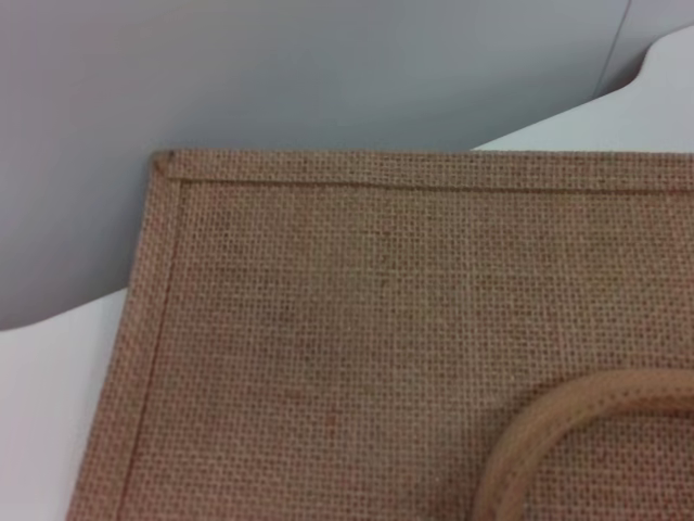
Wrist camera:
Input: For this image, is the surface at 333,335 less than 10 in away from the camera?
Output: yes
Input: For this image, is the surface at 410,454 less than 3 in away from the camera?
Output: no
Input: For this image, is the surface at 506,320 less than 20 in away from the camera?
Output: yes
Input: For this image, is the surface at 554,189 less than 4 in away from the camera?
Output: no
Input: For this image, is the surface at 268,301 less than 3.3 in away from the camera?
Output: no
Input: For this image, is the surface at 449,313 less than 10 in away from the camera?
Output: yes
